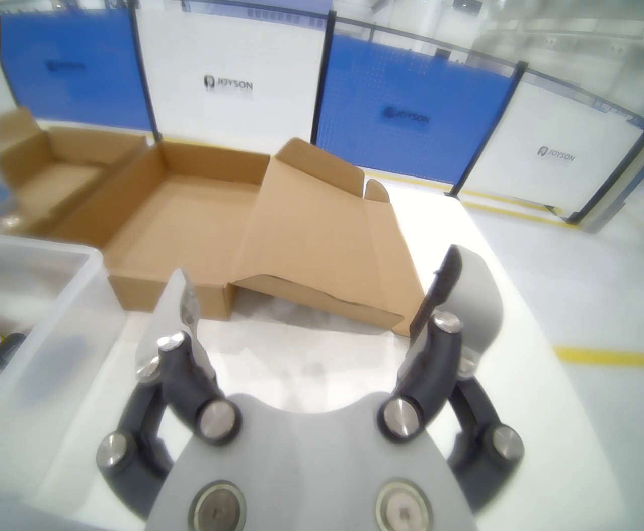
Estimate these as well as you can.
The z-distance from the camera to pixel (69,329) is 181 mm.
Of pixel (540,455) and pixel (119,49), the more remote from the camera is pixel (119,49).
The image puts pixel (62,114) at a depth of 2184 mm.
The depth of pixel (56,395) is 174 mm.
